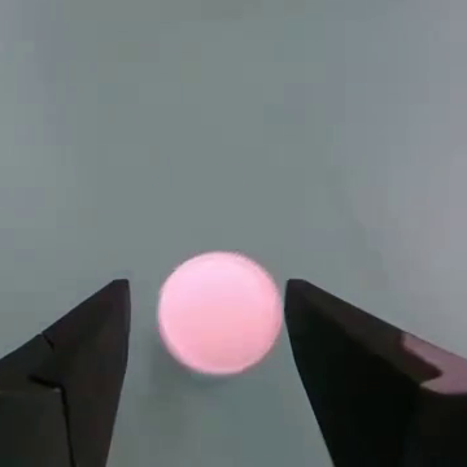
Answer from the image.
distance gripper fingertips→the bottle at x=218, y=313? 1.7 centimetres
